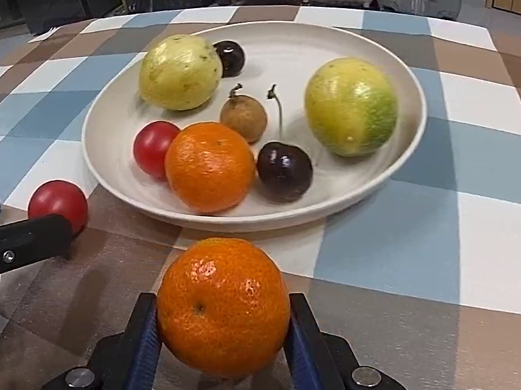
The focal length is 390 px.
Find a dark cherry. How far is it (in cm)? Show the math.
Location: (284, 166)
Edge pixels: (257, 165), (312, 178)
Size in the image = √((312 − 257)² + (178 − 165)²) = 57 px
Real size ≈ 2.5 cm
Depth = focal length × real size / size in the image = 390 × 2.5 / 57 = 17.1 cm
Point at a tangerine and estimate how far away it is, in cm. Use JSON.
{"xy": [221, 296], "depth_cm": 10.0}
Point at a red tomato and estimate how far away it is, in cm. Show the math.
Location: (151, 143)
Edge pixels: (145, 172), (161, 120)
Size in the image = √((161 − 145)² + (172 − 120)²) = 54 px
Real size ≈ 2.8 cm
Depth = focal length × real size / size in the image = 390 × 2.8 / 54 = 20.2 cm
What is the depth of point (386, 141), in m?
0.172
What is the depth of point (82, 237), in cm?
19.3
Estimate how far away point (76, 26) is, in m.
0.440
